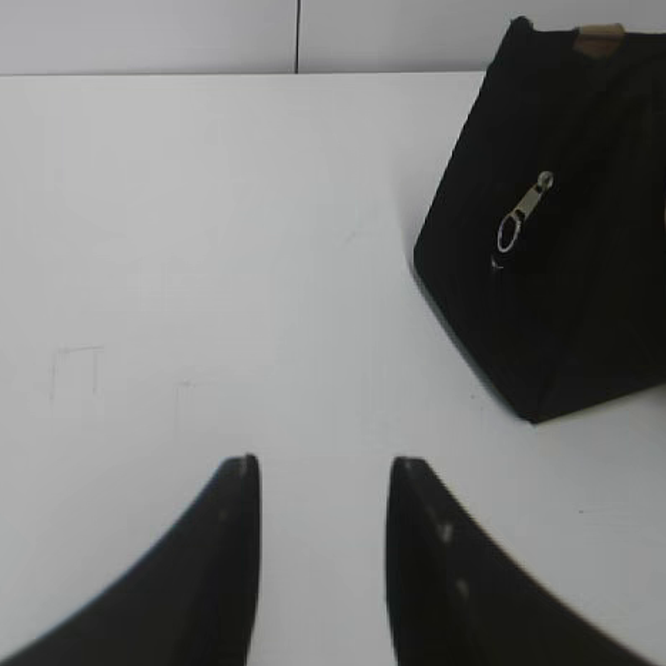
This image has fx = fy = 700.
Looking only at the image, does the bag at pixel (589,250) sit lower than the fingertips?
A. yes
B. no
B
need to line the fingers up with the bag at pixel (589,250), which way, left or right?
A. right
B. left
A
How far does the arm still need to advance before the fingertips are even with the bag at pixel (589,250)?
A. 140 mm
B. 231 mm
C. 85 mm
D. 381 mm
B
